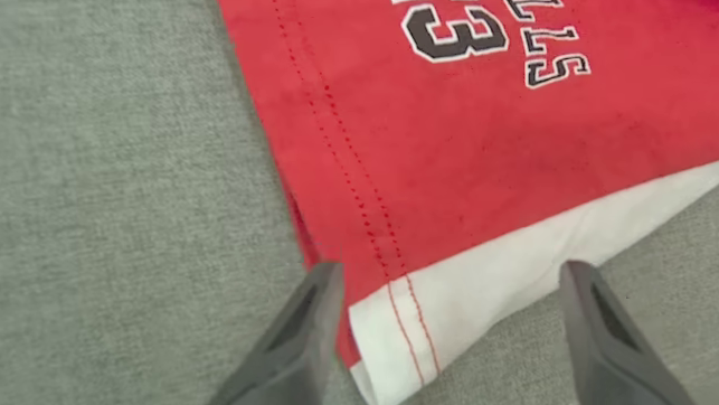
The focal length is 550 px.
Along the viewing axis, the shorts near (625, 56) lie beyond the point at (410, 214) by 0.030 m.
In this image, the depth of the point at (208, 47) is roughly 0.141 m.
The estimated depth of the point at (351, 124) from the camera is 0.138 m.
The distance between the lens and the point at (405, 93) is 0.140 m.
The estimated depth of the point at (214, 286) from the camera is 0.129 m.
